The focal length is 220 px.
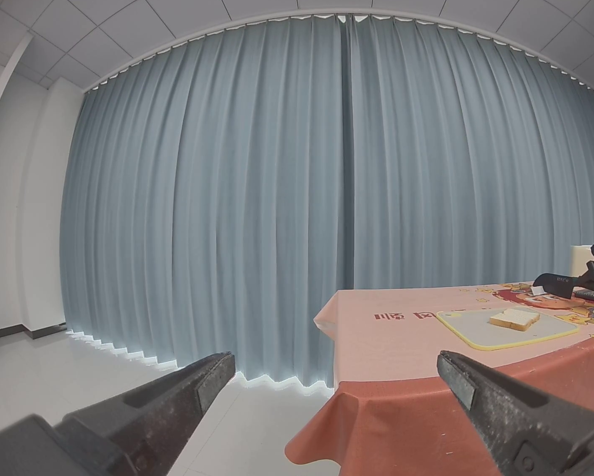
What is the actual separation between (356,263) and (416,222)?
0.38 meters

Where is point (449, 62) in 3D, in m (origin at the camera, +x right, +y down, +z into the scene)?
(0.966, -1.211, 1.001)

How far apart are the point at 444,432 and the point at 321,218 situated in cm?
103.3

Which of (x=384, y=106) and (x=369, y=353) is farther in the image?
(x=384, y=106)

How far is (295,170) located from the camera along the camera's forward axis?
1.19 metres

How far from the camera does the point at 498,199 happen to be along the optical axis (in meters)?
0.92

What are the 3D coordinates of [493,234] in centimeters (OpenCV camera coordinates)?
(109.4, -3.7, 93.1)

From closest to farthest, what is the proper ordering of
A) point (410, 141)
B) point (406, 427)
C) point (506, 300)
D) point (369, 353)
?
point (406, 427) < point (369, 353) < point (506, 300) < point (410, 141)

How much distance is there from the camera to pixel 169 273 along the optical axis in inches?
51.97

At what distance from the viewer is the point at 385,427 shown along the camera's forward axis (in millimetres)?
164

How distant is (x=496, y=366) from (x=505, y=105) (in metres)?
1.77

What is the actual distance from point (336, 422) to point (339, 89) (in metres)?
1.46

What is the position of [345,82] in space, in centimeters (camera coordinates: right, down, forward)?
(27.1, -95.9, 115.7)

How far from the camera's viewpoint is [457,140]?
1.02m

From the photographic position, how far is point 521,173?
899 millimetres

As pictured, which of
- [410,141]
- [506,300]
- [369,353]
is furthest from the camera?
[410,141]

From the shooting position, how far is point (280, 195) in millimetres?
1186

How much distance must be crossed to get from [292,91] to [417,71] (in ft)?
2.73

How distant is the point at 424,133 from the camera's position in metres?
1.07

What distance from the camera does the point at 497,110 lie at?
96.4cm

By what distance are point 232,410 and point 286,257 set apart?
977 millimetres

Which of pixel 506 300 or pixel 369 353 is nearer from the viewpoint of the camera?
pixel 369 353

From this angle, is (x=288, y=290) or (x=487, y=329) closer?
(x=487, y=329)
